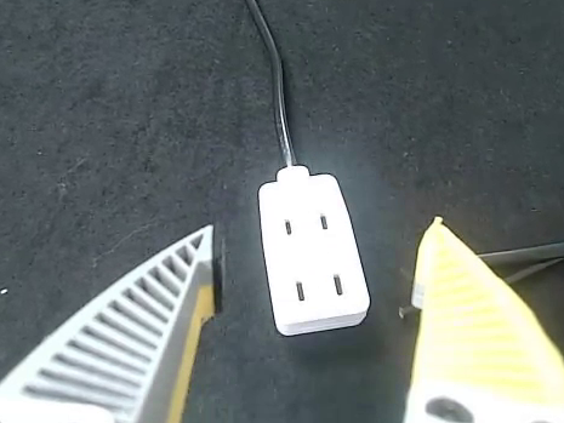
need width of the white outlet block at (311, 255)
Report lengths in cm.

2.8

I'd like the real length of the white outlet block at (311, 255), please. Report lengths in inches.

2.2

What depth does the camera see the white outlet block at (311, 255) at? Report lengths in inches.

6.6

